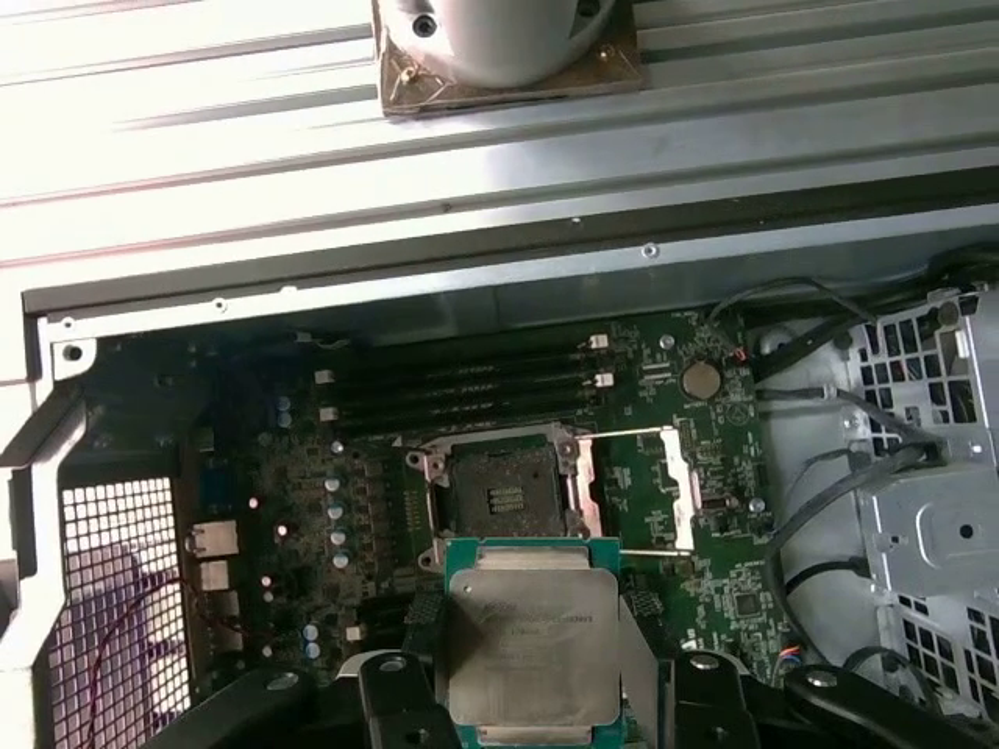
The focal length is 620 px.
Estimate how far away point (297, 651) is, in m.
0.331
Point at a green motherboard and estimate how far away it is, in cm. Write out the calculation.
Location: (328, 429)
Edges: (237, 525), (767, 491)
Span in pixels = √((767 − 237)² + (525 − 491)²) = 531 px
Real span ≈ 28.3 cm
Depth = focal length × real span ÷ span in pixels = 620 × 28.3 ÷ 531 = 33.0 cm
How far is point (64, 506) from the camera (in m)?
0.233
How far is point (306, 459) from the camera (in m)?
0.341
